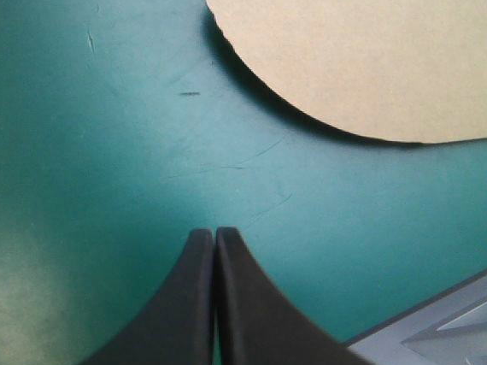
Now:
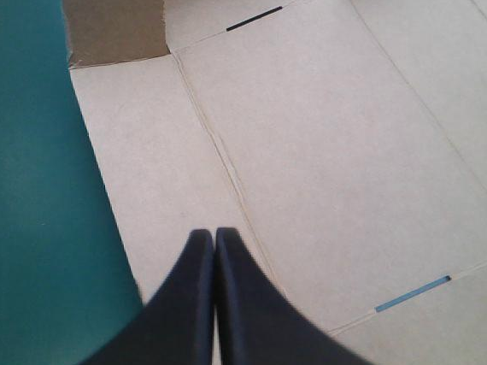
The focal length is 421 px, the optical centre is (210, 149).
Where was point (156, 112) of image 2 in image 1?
out of view
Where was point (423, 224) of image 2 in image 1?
out of view
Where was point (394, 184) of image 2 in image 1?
out of view
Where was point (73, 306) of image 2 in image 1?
out of view
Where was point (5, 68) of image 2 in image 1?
out of view
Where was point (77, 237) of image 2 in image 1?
out of view
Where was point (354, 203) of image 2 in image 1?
out of view
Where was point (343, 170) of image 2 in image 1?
out of view
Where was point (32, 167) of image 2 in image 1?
out of view
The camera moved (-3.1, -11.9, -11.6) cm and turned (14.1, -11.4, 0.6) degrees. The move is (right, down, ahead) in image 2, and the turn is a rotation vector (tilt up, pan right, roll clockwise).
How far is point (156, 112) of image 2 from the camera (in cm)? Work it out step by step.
Match in image 1: out of view, so can't triangulate
Depth ≈ 38.6 cm
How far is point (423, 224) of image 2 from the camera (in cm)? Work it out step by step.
Match in image 1: out of view, so can't triangulate
Depth ≈ 32.9 cm
